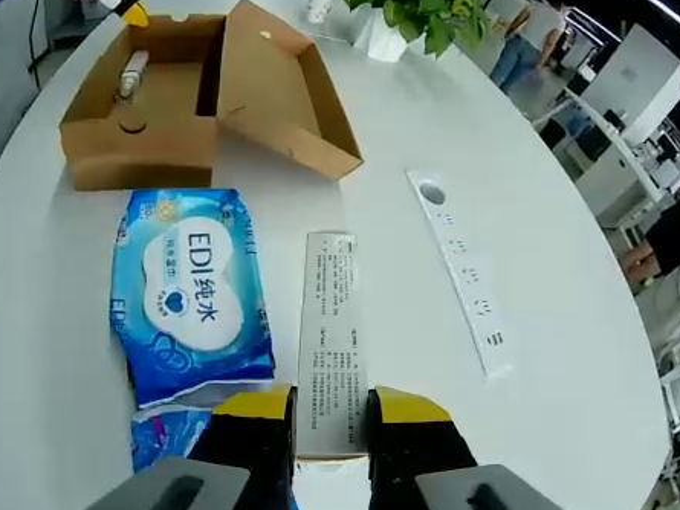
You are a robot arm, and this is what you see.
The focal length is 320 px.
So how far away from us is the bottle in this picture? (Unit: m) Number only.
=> 0.355
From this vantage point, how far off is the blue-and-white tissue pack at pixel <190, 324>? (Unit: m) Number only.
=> 0.205
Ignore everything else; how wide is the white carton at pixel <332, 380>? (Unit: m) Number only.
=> 0.025
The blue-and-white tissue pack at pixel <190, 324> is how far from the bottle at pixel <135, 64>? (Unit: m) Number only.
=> 0.393
